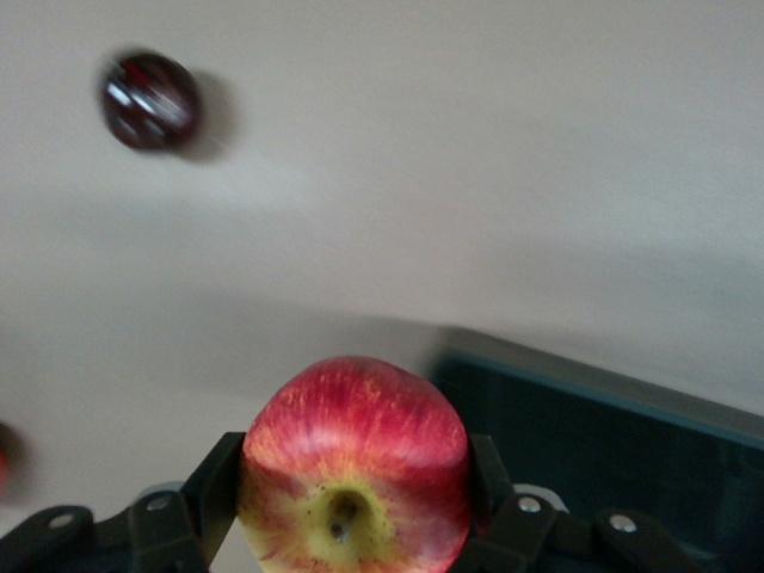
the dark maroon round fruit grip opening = 56 mm.
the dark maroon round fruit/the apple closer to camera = The apple.
